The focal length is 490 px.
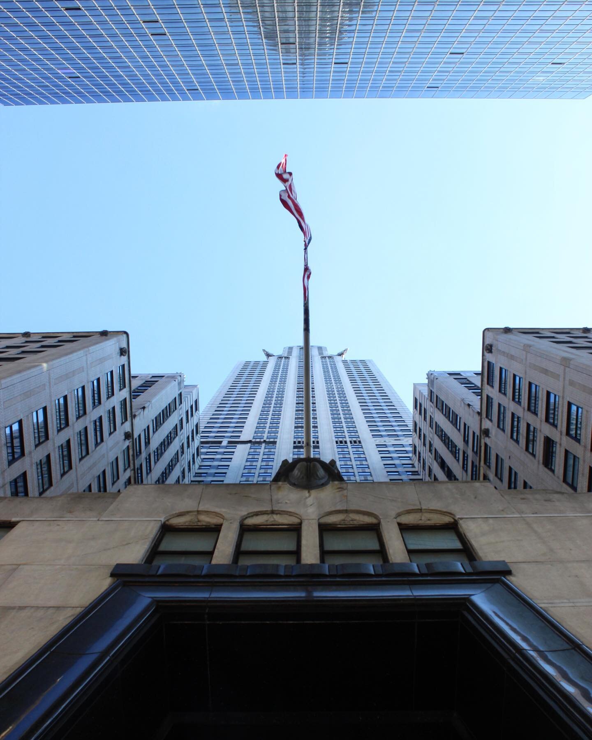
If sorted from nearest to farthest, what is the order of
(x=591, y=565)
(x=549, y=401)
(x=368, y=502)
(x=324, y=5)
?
(x=591, y=565) < (x=368, y=502) < (x=549, y=401) < (x=324, y=5)

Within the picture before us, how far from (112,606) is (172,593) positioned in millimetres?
1185

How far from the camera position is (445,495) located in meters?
14.6

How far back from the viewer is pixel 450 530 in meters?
13.5

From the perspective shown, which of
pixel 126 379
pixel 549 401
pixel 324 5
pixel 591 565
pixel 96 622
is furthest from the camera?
pixel 324 5

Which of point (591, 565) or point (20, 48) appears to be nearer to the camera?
point (591, 565)

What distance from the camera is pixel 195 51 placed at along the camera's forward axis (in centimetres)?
6519

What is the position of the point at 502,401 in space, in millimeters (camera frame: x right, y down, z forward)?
(15872, 2390, 37375)

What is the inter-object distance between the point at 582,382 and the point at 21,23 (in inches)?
2748

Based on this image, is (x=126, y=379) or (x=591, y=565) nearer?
(x=591, y=565)

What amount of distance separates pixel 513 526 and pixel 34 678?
11303 millimetres

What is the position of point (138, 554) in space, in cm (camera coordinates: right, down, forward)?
(-395, 464, 1219)

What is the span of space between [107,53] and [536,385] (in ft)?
223

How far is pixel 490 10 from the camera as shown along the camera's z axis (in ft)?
179

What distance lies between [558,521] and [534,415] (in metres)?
20.4

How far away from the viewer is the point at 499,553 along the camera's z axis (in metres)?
11.9

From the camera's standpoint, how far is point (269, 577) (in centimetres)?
1058

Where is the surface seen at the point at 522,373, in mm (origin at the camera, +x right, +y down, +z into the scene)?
(15806, 273, 33906)

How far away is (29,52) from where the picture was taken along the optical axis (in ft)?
208

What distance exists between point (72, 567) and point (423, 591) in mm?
8175

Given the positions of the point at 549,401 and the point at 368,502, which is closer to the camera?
the point at 368,502

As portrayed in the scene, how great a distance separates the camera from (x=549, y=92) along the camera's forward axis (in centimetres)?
7881

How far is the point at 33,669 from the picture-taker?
8016 mm
